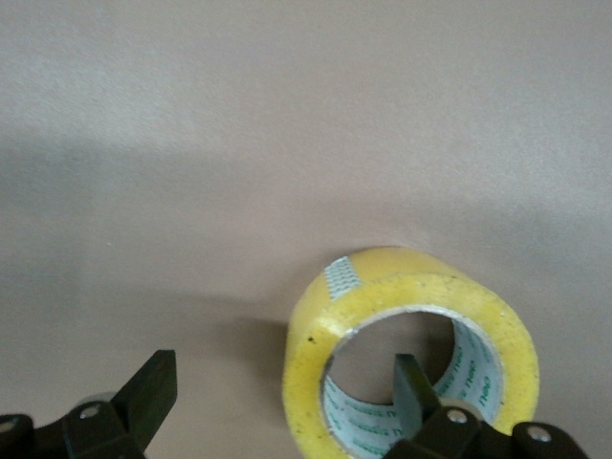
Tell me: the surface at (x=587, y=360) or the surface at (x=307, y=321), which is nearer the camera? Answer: The surface at (x=307, y=321)
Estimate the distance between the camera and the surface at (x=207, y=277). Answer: 19.3 centimeters
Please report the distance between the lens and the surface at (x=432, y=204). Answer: 18.8 centimeters
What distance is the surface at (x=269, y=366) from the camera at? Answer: 20.1 centimeters
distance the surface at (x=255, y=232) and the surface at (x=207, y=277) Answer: 3.5 centimeters
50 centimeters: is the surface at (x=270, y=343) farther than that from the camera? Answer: No
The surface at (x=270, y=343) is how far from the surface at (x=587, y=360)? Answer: 17.5 centimeters
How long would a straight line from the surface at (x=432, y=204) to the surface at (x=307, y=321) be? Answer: 9.0 centimeters
